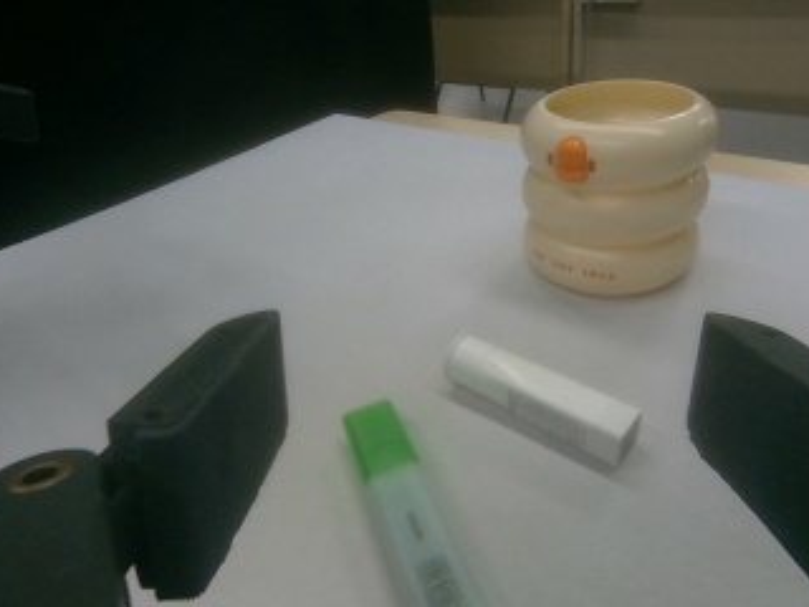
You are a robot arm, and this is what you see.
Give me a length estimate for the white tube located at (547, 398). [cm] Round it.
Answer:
9 centimetres
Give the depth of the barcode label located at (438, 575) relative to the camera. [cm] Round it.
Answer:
18 centimetres
